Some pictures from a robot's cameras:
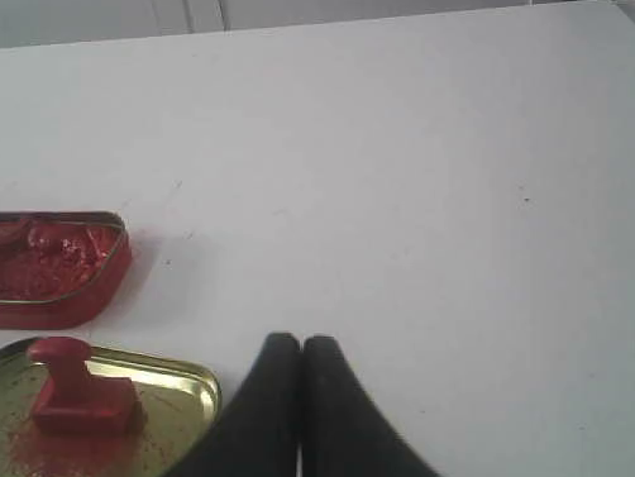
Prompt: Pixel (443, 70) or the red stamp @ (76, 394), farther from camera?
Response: pixel (443, 70)

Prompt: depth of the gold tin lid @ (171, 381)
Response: ~12.0 inches

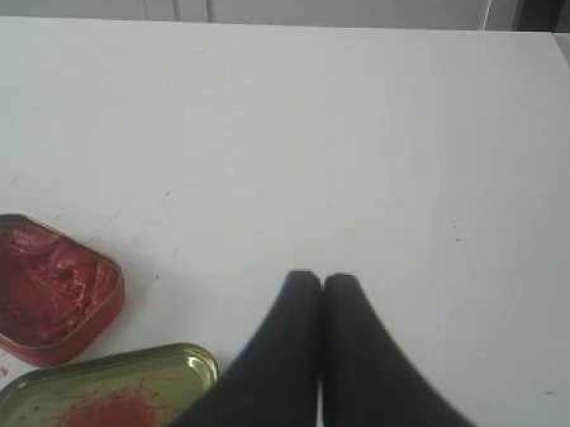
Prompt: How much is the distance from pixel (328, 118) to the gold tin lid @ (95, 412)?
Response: ~13.0 inches

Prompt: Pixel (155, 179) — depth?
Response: ~21.3 inches

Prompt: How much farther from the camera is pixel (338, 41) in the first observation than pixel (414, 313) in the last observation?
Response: 6.5 inches

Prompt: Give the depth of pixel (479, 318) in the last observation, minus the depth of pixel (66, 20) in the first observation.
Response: -16.0 inches

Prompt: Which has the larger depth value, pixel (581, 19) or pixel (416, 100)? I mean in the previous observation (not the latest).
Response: pixel (581, 19)

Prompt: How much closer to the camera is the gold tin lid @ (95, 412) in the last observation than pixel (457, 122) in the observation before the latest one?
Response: 2.9 inches

